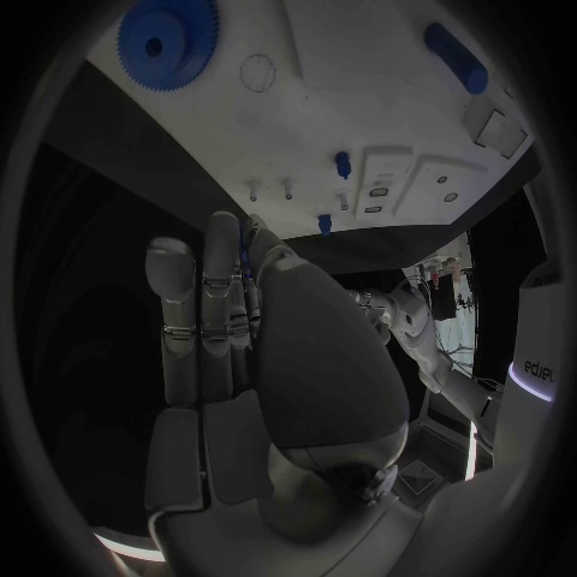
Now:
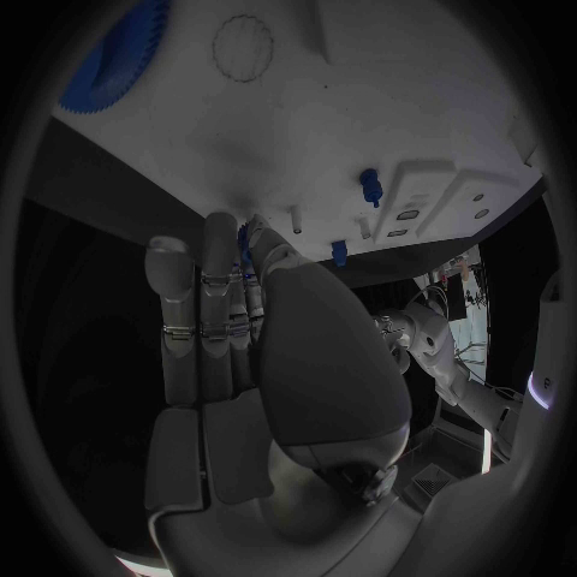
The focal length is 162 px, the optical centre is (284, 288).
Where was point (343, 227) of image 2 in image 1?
[326, 201]
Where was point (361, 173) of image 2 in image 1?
[336, 155]
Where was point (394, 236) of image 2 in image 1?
[371, 212]
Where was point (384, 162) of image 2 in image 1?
[352, 147]
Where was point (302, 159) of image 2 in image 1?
[293, 143]
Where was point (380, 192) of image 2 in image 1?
[349, 169]
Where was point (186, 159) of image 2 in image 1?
[215, 135]
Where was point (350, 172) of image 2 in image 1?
[328, 153]
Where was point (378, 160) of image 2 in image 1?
[348, 145]
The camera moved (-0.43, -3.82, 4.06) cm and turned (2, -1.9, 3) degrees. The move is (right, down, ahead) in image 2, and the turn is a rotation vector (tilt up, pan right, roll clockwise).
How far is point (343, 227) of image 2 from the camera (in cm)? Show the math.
In image 1: (326, 201)
Lens distortion: too large to triangulate
Depth ≈ 16.9 cm
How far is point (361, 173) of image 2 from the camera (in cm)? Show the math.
In image 1: (336, 155)
Lens distortion: too large to triangulate
Depth ≈ 9.7 cm
